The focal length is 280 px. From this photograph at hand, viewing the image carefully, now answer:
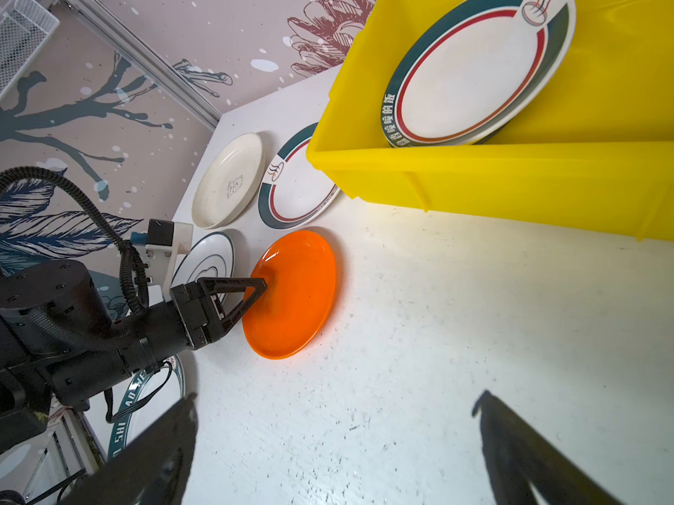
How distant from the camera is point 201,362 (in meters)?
0.414

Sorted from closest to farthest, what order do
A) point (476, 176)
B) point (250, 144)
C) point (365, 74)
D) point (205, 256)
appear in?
point (476, 176)
point (365, 74)
point (205, 256)
point (250, 144)

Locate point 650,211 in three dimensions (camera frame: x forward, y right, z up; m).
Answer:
(0.158, 0.176, 0.022)

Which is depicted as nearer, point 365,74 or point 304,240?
point 365,74

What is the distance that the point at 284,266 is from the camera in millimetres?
382

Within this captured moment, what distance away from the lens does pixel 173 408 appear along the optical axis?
0.085 meters

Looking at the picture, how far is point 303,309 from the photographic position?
33.9 centimetres

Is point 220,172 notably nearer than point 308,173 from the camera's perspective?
No

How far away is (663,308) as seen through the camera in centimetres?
17.6

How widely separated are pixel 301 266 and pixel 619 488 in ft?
1.011

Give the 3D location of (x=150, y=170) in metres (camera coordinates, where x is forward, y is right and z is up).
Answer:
(0.701, -0.461, 0.190)

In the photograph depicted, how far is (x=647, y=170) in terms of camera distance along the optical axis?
0.424 feet

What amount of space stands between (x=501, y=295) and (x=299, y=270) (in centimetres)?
22.6

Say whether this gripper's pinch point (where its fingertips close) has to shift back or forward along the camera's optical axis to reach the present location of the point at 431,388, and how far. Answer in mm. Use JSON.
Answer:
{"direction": "forward", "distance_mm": 139}

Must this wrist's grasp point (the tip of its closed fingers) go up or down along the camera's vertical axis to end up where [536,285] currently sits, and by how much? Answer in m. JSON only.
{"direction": "up", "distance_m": 0.025}

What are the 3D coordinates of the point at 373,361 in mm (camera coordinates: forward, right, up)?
(270, 34, -96)

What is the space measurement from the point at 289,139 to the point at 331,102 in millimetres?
240

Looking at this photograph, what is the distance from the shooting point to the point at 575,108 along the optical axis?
0.243 meters

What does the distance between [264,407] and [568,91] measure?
1.382 ft

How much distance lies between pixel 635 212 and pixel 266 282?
0.357 meters

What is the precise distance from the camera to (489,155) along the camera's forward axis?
171 millimetres

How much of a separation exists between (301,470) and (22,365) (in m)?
0.245

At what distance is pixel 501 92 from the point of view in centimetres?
24.8

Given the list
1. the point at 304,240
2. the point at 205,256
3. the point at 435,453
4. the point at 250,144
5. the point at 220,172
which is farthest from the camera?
the point at 220,172

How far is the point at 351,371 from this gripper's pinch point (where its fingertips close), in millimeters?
193

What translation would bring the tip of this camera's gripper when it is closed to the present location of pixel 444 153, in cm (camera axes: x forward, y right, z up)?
(9.5, 7.3, 11.2)

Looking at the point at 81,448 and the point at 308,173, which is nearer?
the point at 308,173
